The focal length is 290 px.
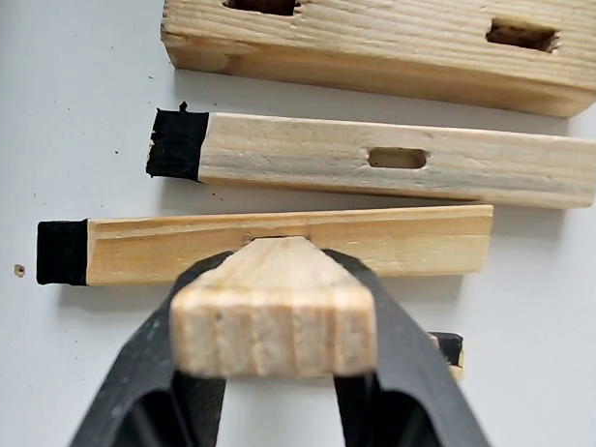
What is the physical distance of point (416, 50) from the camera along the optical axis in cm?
12.7

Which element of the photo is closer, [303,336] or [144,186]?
[303,336]

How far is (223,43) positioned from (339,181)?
0.246 ft

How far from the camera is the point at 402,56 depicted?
0.417 feet

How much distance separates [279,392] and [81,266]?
0.345 ft

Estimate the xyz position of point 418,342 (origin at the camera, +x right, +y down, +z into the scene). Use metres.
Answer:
(0.026, 0.025, 0.062)

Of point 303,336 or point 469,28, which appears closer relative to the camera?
point 303,336

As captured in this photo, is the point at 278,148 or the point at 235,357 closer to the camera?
the point at 235,357

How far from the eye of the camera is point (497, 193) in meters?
0.128

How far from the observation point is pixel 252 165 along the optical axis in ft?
0.420

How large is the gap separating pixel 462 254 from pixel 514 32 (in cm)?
10.0

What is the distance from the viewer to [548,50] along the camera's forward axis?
13.2 cm

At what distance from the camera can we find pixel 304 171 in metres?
0.128

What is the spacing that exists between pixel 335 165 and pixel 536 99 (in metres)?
0.097

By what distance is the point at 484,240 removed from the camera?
124 mm

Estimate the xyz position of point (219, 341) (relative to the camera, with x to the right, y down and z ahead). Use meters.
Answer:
(-0.014, 0.021, 0.050)

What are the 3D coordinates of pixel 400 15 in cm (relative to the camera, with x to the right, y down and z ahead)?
(4.2, -8.5, 12.8)

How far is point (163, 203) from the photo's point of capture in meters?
0.145

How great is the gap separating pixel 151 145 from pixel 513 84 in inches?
6.26

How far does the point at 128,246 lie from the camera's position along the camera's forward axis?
126 mm

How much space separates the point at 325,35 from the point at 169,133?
0.078m
